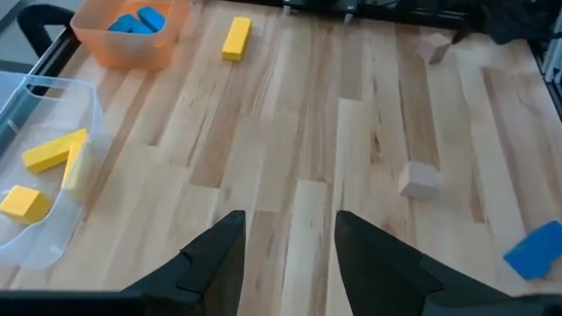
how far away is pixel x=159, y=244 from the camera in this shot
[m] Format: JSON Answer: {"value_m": 0.343}
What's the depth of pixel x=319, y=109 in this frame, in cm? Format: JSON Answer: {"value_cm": 46.6}
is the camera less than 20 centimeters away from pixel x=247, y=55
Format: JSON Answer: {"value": false}
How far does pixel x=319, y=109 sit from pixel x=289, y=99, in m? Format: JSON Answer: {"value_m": 0.044}
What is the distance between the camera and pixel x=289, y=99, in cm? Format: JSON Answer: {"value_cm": 47.3}
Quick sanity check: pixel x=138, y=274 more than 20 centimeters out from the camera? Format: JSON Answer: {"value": true}
